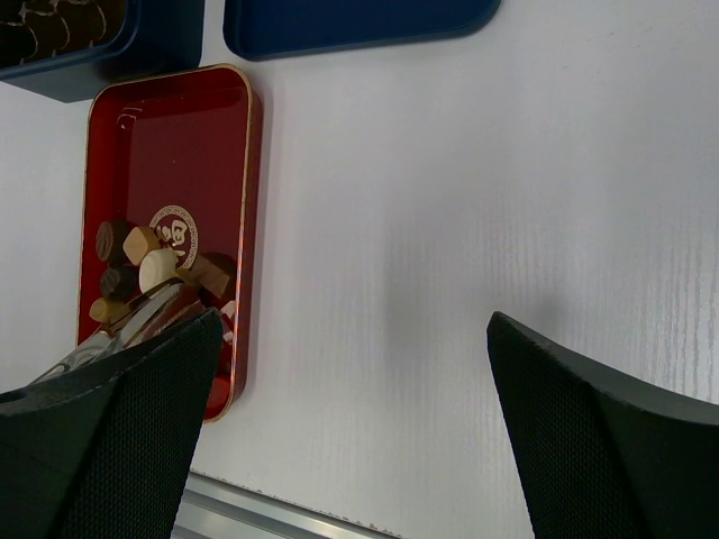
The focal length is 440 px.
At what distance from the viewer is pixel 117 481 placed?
0.087 metres

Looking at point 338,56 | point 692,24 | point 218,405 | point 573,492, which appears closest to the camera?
point 573,492

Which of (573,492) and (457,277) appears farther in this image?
(457,277)

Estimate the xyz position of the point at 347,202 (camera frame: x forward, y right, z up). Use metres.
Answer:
(0.267, -0.008, 0.040)

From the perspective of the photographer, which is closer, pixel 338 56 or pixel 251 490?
pixel 338 56

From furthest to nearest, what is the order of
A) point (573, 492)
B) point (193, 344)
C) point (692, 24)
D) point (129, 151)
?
point (129, 151) → point (692, 24) → point (193, 344) → point (573, 492)

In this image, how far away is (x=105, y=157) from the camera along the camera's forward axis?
13.95 inches

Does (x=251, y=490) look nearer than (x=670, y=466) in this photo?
No

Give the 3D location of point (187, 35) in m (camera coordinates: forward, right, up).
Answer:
(0.308, -0.123, 0.165)

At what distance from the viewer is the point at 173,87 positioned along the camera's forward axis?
0.320 m

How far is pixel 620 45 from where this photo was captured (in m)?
0.204

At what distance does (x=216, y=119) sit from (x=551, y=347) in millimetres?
282

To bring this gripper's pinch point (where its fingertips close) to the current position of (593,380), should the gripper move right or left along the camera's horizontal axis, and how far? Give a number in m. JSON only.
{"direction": "right", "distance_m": 0.050}

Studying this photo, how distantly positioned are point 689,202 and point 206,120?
296 millimetres

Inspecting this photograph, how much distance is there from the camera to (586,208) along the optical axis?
0.210 meters

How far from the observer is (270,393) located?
0.292 meters

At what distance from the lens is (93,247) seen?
352 millimetres

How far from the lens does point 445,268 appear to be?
24.1 centimetres

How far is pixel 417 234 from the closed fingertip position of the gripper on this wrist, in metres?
0.111

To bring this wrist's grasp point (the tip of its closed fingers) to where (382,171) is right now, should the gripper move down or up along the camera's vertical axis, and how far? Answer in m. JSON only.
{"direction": "up", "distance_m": 0.075}

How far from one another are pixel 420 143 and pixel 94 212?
271 mm

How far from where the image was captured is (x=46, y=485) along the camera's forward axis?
0.068 m

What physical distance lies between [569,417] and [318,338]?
0.196 m

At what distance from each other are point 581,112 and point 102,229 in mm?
341

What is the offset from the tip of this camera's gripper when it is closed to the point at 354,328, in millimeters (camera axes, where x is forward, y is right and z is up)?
(116, -1, -18)

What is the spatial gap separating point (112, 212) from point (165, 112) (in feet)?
0.309

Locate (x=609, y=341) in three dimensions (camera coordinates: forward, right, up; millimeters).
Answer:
(206, 117, -34)
